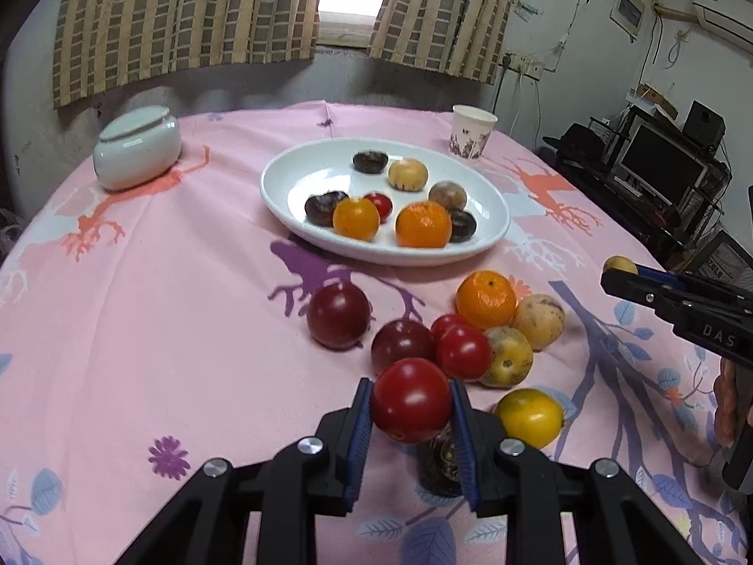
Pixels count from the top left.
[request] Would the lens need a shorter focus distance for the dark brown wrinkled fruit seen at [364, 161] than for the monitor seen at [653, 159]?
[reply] Yes.
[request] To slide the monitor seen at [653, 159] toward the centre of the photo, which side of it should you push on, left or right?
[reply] Right.
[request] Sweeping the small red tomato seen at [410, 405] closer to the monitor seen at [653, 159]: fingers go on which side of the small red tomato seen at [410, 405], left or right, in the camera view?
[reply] Left.
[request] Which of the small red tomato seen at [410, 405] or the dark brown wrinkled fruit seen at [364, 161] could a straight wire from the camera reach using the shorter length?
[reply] The small red tomato.
